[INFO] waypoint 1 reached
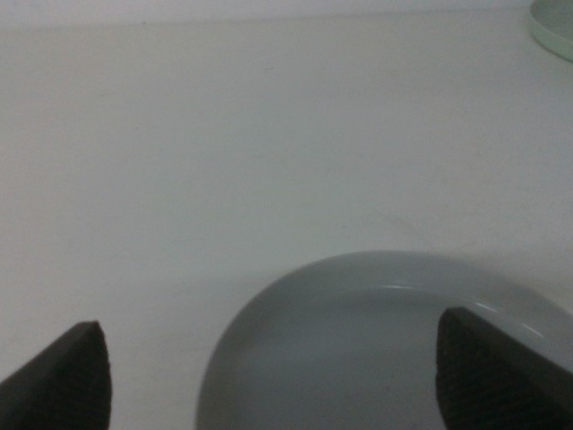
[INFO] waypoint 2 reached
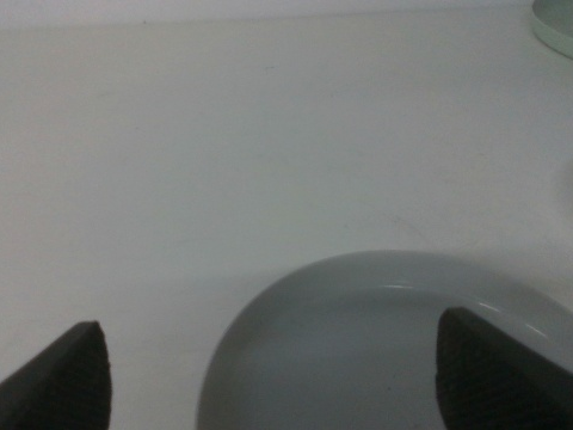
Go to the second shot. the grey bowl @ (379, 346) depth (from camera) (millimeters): 253
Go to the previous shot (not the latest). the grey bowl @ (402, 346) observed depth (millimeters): 253
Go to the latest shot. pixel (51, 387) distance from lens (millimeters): 87
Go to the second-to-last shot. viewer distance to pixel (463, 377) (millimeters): 106
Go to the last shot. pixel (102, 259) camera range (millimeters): 300
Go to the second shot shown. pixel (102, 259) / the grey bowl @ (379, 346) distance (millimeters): 159
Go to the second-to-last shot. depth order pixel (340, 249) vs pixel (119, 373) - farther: pixel (340, 249)
